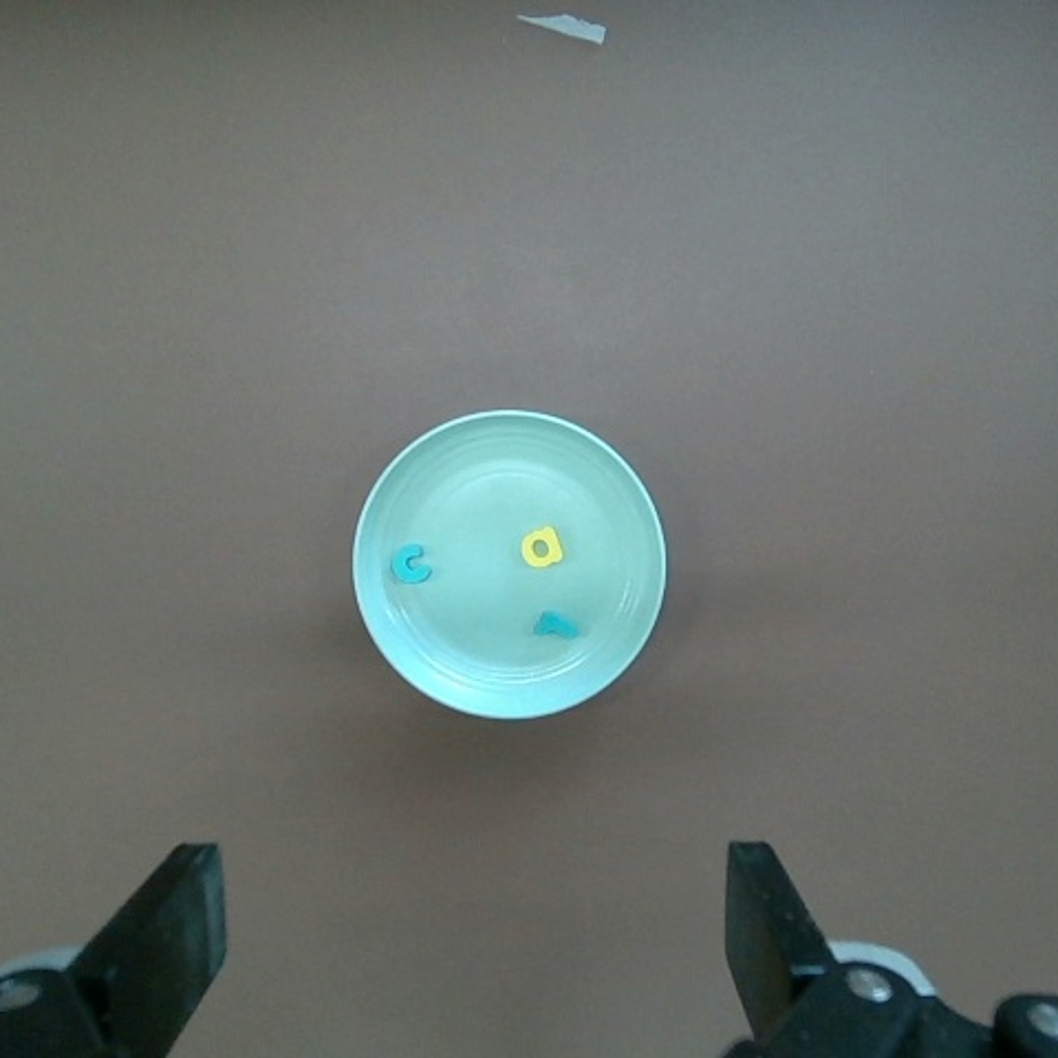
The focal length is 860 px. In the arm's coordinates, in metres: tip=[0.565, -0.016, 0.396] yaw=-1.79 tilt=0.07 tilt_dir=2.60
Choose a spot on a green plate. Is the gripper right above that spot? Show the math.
Green plate: pixel (508, 622)
Spot straight below the gripper: (529, 540)
Error right in the picture: about -0.016 m
Error up in the picture: about -0.054 m
Picture right, in the arm's axes = (cos(yaw), sin(yaw)) = (cos(-1.79), sin(-1.79)) = (-0.217, -0.976)
Picture up, in the arm's axes = (-sin(yaw), cos(yaw)) = (0.976, -0.217)
Move = error right * picture right + error up * picture up = -0.016 * (-0.217, -0.976) + (-0.054) * (0.976, -0.217) = (-0.049, 0.027) m
Goal = tip + move = (0.565, -0.016) + (-0.049, 0.027) = (0.516, 0.011) m
Length of the move = sqrt((-0.049)^2 + 0.027^2) = 0.056 m
Lined up (within 0.02 m)? 0.056 >= 0.02, so no
